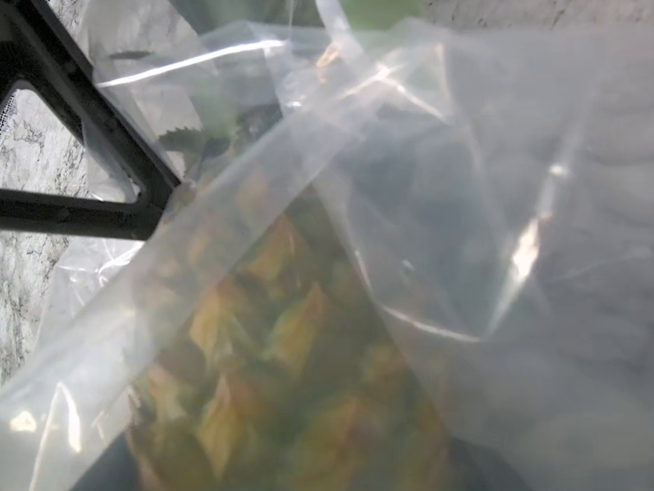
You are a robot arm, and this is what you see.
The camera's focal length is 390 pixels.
<question>depth from camera for point (624,162)
Measure in inches. Answer in JSON.</question>
<answer>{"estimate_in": 4.5}</answer>
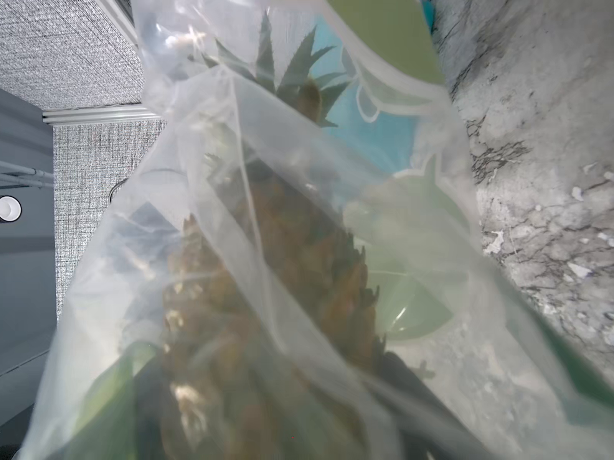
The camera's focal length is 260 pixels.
<question>depth from camera for point (456,65)
Measure in inches. Answer in JSON.</question>
<answer>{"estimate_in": 11.6}</answer>
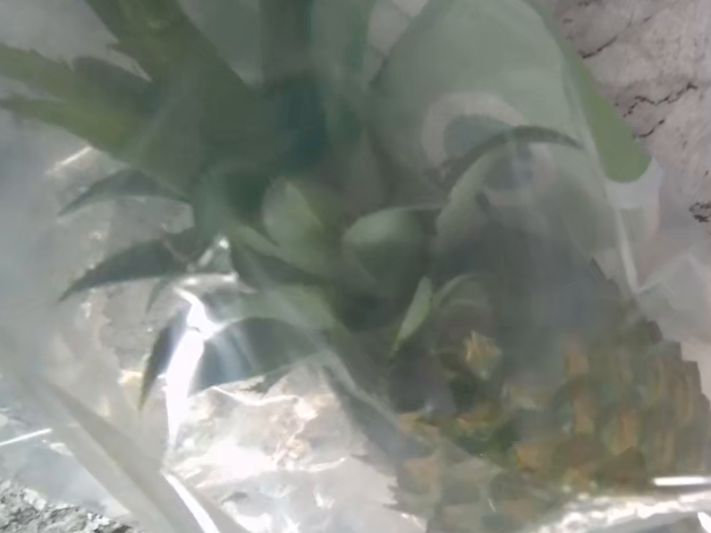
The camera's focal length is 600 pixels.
<question>depth from camera for point (691,56)
Measure in inches. Answer in JSON.</question>
<answer>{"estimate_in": 8.3}</answer>
